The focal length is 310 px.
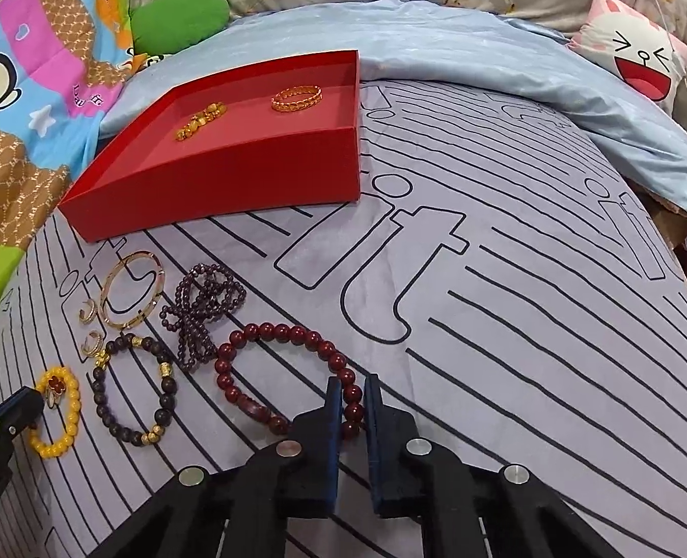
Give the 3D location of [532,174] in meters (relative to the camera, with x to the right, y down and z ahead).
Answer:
(0.145, -0.085, 0.205)

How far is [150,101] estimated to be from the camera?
0.347 m

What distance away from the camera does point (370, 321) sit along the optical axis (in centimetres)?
14.5

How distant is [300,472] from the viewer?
0.227 ft

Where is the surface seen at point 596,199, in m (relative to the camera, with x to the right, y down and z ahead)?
(0.197, -0.069, 0.185)

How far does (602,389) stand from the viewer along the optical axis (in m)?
0.107

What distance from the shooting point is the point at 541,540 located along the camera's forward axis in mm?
37

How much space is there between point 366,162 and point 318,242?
0.278 feet

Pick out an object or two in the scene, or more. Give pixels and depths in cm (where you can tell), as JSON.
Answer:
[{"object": "red bead bracelet", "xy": [291, 369]}, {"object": "red box", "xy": [230, 182], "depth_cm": 17.7}]

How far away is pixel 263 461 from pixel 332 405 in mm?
36

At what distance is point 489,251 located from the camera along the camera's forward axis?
0.162 meters

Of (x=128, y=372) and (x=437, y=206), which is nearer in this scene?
(x=128, y=372)

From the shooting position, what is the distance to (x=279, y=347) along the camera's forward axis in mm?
142

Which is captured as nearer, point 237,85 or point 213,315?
point 213,315

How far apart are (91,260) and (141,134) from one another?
0.545 ft

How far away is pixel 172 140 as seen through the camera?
30.7 cm

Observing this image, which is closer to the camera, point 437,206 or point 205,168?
point 205,168
